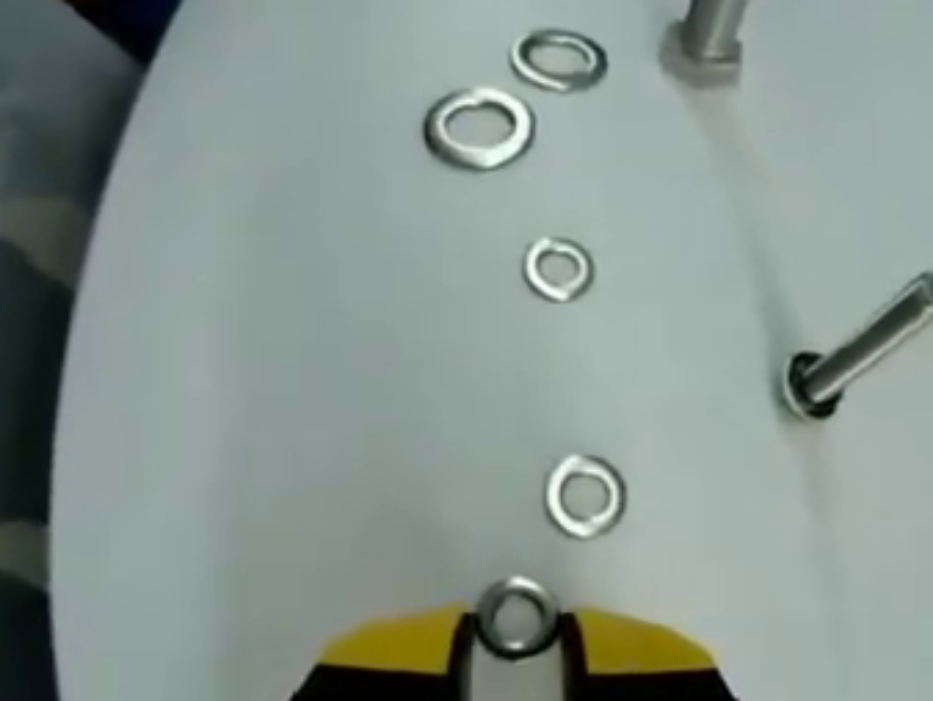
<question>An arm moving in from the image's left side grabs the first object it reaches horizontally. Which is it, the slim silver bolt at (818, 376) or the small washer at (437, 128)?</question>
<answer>The small washer.</answer>
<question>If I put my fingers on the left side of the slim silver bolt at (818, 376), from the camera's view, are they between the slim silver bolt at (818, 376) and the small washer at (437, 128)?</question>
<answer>Yes.</answer>
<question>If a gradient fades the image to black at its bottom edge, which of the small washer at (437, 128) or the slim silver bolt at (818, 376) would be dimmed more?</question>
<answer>The slim silver bolt.</answer>
